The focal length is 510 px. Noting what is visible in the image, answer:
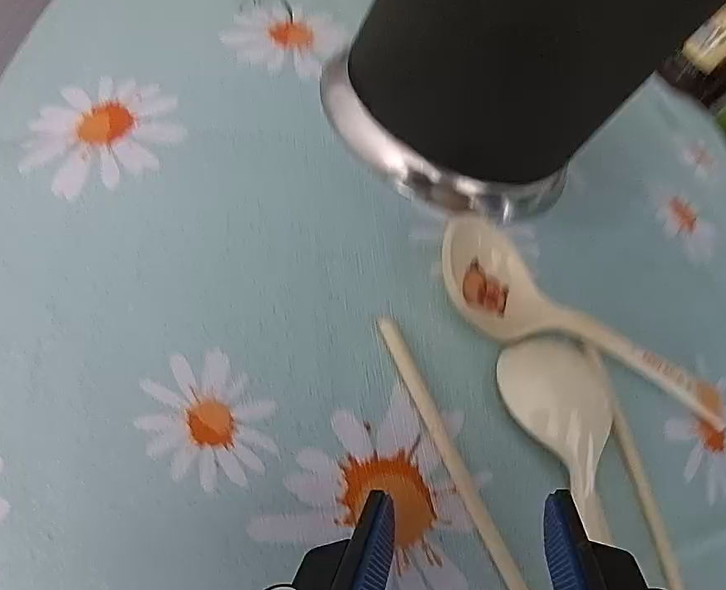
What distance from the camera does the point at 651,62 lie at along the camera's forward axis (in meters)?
0.14

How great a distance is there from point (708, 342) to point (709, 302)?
28 millimetres

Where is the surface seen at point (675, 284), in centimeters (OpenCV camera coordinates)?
(15.2, -1.0, 22.0)

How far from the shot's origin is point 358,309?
15.8cm

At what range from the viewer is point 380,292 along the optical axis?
163 millimetres

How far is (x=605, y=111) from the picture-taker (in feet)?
0.55

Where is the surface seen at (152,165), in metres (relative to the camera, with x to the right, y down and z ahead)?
(-0.073, -0.045, 0.161)

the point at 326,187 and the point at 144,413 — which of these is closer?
the point at 144,413

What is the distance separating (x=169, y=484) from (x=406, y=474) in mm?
65

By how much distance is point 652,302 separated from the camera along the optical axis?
20.6 centimetres

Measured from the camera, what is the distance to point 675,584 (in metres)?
0.14

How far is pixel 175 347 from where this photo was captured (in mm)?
135

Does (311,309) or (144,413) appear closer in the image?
(144,413)

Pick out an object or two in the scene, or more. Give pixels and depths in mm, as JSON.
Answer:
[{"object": "loose chopstick", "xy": [470, 488], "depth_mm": 138}]

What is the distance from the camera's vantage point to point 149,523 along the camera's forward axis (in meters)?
0.11

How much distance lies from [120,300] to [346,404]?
0.07m

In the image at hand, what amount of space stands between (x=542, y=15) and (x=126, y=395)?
153mm

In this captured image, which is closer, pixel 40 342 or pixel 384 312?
pixel 40 342
